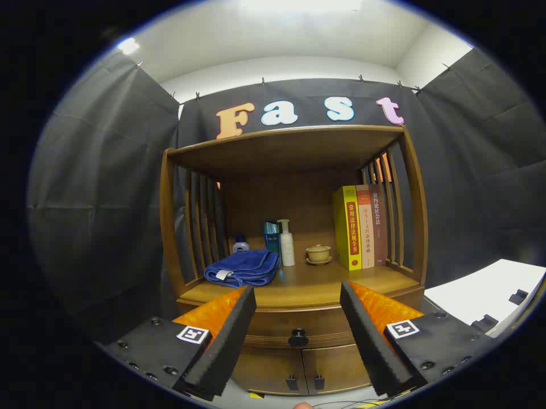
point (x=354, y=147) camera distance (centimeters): 49.3
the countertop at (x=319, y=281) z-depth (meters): 0.445
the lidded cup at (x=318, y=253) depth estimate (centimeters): 63.2
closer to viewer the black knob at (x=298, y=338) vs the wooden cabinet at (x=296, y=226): black knob
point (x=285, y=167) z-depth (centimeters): 68.9
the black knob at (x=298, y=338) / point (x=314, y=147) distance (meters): 0.555
